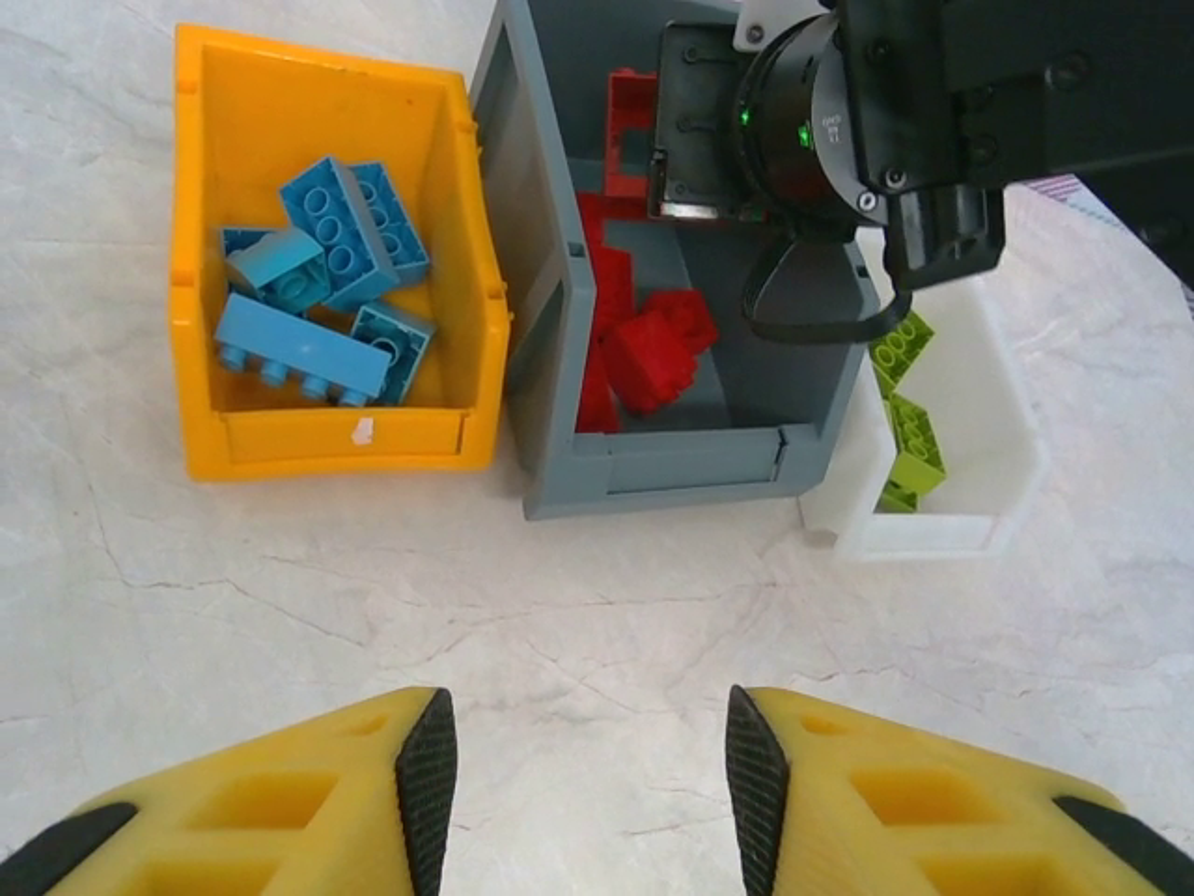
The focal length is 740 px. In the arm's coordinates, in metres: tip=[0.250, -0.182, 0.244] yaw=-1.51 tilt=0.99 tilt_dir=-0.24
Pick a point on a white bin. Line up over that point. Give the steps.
White bin: pixel (933, 531)
Spot straight below the gripper: (349, 791)
Error right in the picture ≈ 0.275 m
Error up in the picture ≈ 0.126 m
Picture right, in the arm's axes = (cos(yaw), sin(yaw)) = (cos(-1.51), sin(-1.51)) = (0.061, -0.998)
Picture up, in the arm's axes = (-sin(yaw), cos(yaw)) = (0.998, 0.061)
Move = error right × picture right + error up × picture up = 0.275 × (0.061, -0.998) + 0.126 × (0.998, 0.061) = (0.143, -0.267) m
New position = tip + move = (0.250, -0.182) + (0.143, -0.267) = (0.393, -0.449) m
Length of the move = √(0.143² + (-0.267)²) = 0.303 m
Already lined up (within 0.02 m)? 0.303 ≥ 0.02, so no
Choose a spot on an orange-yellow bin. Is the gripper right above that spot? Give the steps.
Orange-yellow bin: pixel (329, 439)
Spot straight below the gripper: (349, 791)
Error right in the picture ≈ -0.029 m
Error up in the picture ≈ 0.125 m
Picture right, in the arm's axes = (cos(yaw), sin(yaw)) = (cos(-1.51), sin(-1.51)) = (0.061, -0.998)
Picture up, in the arm's axes = (-sin(yaw), cos(yaw)) = (0.998, 0.061)
Move = error right × picture right + error up × picture up = -0.029 × (0.061, -0.998) + 0.125 × (0.998, 0.061) = (0.123, 0.037) m
New position = tip + move = (0.250, -0.182) + (0.123, 0.037) = (0.373, -0.145) m
Length of the move = √(0.123² + 0.037²) = 0.128 m
Lined up (within 0.02 m)? 0.128 ≥ 0.02, so no
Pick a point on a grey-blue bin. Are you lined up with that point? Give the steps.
Grey-blue bin: pixel (644, 478)
Spot straight below the gripper: (349, 791)
Error right in the picture ≈ 0.104 m
Error up in the picture ≈ 0.127 m
Picture right, in the arm's axes = (cos(yaw), sin(yaw)) = (cos(-1.51), sin(-1.51)) = (0.061, -0.998)
Picture up, in the arm's axes = (-sin(yaw), cos(yaw)) = (0.998, 0.061)
Move = error right × picture right + error up × picture up = 0.104 × (0.061, -0.998) + 0.127 × (0.998, 0.061) = (0.133, -0.096) m
New position = tip + move = (0.250, -0.182) + (0.133, -0.096) = (0.383, -0.278) m
Length of the move = √(0.133² + (-0.096)²) = 0.164 m
Lined up (within 0.02 m)? 0.164 ≥ 0.02, so no
